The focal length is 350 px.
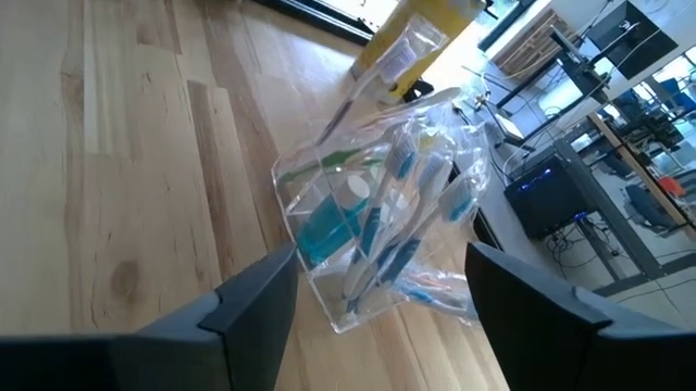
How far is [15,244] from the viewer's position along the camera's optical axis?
0.209 m

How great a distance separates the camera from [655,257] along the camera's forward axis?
2.489m

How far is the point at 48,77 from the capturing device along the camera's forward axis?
281 mm

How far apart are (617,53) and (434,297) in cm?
346.2

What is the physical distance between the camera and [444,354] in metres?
0.356

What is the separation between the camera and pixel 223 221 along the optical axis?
302mm

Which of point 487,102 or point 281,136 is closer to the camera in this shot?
point 281,136

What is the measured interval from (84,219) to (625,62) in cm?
363.2

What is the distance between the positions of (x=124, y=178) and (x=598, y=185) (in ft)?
9.711

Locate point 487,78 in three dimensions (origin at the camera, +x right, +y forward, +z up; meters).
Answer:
(1.504, 3.997, 1.325)

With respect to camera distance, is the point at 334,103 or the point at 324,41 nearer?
the point at 334,103

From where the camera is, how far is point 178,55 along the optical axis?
1.254ft

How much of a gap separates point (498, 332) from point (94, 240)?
10.12 inches

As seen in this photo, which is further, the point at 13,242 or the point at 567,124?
the point at 567,124

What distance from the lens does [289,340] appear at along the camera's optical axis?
270 millimetres

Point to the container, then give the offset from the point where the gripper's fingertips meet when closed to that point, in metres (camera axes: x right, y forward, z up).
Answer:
[374,235], offset (0.004, 0.155, -0.011)

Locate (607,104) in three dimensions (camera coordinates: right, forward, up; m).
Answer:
(2.204, 3.056, 0.791)

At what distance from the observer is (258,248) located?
305 millimetres
